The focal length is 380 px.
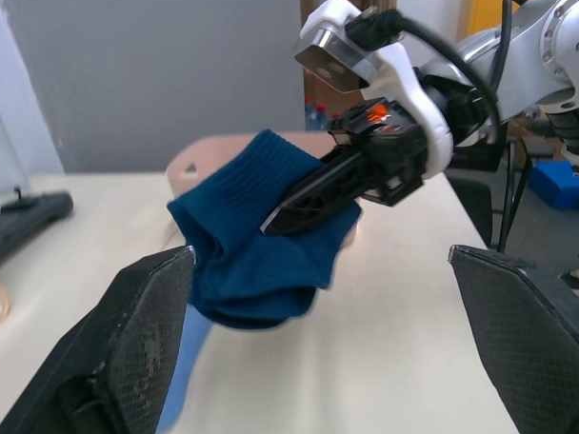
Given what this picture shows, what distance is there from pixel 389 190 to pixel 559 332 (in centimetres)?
16.9

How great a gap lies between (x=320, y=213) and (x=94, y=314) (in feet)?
0.513

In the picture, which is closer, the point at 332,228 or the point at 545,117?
the point at 332,228

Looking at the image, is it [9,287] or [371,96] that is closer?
[371,96]

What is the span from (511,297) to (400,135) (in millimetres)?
140

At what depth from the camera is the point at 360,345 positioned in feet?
1.041

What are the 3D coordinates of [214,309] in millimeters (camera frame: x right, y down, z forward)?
(-41, 51, 208)

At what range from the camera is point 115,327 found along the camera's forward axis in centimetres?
6.0

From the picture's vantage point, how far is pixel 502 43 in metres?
0.221

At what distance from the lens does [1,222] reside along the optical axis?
0.502 m

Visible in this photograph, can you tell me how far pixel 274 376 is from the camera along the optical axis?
0.294 metres

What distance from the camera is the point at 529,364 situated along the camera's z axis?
6.8 cm

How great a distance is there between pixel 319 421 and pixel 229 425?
0.205 feet

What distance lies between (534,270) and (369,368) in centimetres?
24.8

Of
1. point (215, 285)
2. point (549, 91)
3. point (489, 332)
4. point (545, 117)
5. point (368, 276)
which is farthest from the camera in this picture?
point (368, 276)

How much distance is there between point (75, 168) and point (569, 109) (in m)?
0.877

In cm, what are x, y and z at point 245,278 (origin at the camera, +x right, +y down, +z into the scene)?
(-2.4, 3.3, 20.4)

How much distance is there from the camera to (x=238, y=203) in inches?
8.03

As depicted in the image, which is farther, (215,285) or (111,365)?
(215,285)

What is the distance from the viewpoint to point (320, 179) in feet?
0.676

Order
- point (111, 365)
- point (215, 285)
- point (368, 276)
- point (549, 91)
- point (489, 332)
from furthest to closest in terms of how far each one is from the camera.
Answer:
point (368, 276) → point (549, 91) → point (215, 285) → point (489, 332) → point (111, 365)

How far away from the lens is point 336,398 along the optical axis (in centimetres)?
27.3

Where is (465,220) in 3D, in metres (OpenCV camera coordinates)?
(0.227, 0.004, 0.486)
